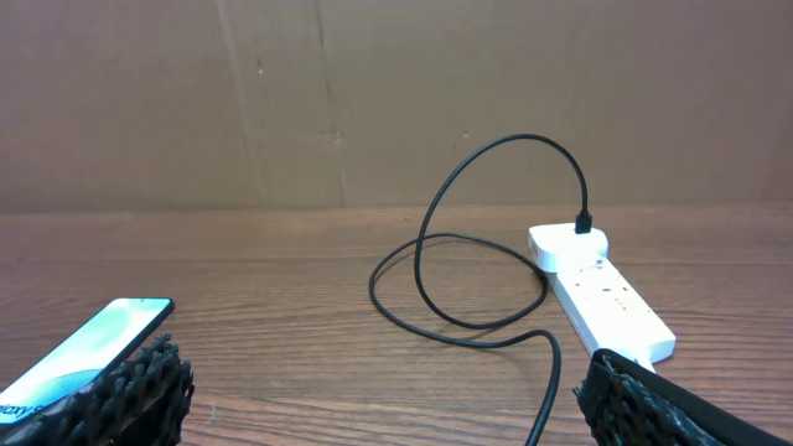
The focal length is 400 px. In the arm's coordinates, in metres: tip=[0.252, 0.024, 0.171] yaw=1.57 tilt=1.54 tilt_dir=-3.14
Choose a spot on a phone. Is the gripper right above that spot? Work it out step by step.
Phone: at (92, 352)
Going straight down, the gripper lands: below the image
Error right in the image: about -0.293 m
Error up in the image: about 0.205 m
Image right, in the arm's axes = (cos(yaw), sin(yaw)) = (cos(1.57), sin(1.57)) = (0.001, 1.000)
Image up, in the arm's axes = (-sin(yaw), cos(yaw)) = (-1.000, 0.001)
Move = error right * image right + error up * image up = -0.293 * (0.001, 1.000) + 0.205 * (-1.000, 0.001) = (-0.205, -0.293) m
New position = tip + move = (0.252, 0.024) + (-0.205, -0.293) = (0.047, -0.269) m
Length of the move = sqrt((-0.205)^2 + (-0.293)^2) = 0.358 m
Lined up (within 0.02 m)? 0.358 >= 0.02, so no
